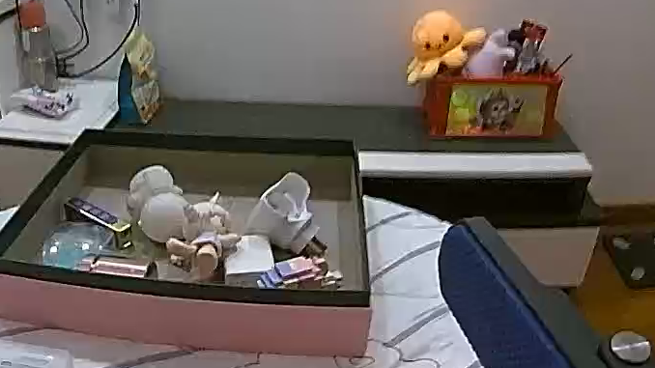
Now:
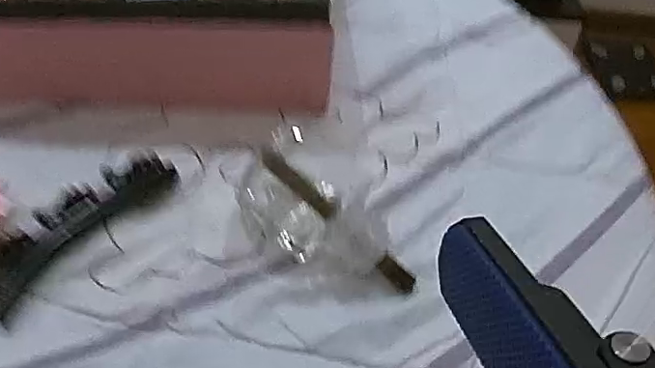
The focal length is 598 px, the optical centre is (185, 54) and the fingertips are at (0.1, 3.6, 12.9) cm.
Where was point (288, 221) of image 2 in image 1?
out of view
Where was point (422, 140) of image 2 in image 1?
out of view
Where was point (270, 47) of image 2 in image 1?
[329, 317]
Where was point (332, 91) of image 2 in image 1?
[369, 343]
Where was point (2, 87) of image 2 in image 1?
[140, 332]
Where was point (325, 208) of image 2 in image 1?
out of view
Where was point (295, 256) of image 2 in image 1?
out of view
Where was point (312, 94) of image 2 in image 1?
[356, 346]
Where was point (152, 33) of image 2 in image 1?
[251, 306]
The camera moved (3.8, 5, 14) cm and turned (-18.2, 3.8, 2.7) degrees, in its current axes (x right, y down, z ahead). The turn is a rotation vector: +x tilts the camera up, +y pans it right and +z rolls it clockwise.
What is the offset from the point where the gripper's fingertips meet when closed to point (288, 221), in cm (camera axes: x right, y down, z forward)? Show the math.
Same point in image 1: out of view, so can't triangulate
Depth ≈ 20.5 cm
Right of the camera ≈ 3.7 cm
Down from the camera ≈ 6.0 cm
From the fingertips = (right, down, depth) − fingertips = (3.7, 6.0, 20.5) − (0.1, 3.6, 12.9) = (3.6, 2.4, 7.6) cm
Is that point where the fingertips would close? no
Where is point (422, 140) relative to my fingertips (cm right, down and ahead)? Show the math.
Same point in image 1: out of view, so can't triangulate
Depth ≈ 23.7 cm
Right of the camera ≈ 10.0 cm
Down from the camera ≈ 3.6 cm
From the fingertips = (right, down, depth) − fingertips = (10.0, 3.6, 23.7) − (0.1, 3.6, 12.9) = (9.9, 0.0, 10.8) cm
Is that point where the fingertips would close? no
